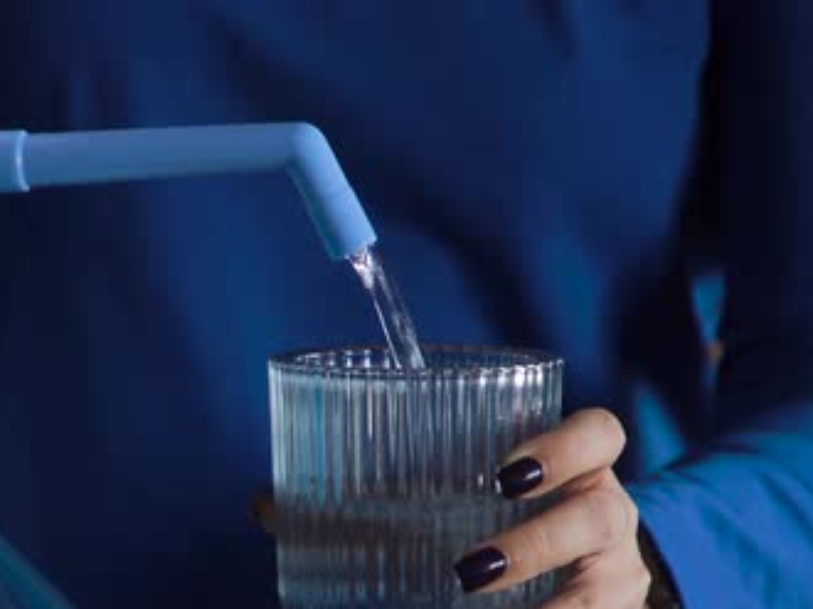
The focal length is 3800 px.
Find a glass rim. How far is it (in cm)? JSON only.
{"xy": [429, 351], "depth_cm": 114.1}
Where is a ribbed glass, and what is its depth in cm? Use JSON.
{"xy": [397, 494], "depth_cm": 109.6}
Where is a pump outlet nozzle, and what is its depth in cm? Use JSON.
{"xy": [176, 163], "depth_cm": 100.3}
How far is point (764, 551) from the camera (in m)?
1.239
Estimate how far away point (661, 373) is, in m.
1.357
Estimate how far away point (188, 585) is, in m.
1.318
